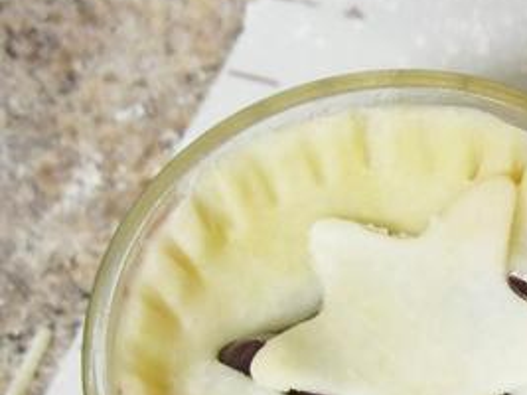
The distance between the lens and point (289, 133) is 30.4cm.
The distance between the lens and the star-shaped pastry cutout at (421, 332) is 28.9cm.
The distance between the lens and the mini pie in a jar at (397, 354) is 28.7cm.
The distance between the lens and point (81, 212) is 34.2cm.
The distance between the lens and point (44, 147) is 35.0cm.
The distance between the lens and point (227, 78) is 34.9cm.
